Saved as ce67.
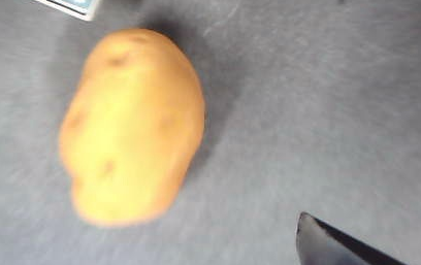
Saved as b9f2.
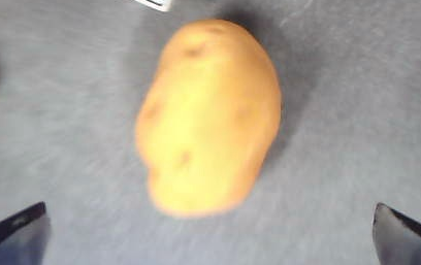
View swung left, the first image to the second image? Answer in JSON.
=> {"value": "yes"}
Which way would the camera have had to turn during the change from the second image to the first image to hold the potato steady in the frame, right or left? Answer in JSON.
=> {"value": "left"}
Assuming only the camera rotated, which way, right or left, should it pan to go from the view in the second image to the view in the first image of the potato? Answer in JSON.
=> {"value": "right"}
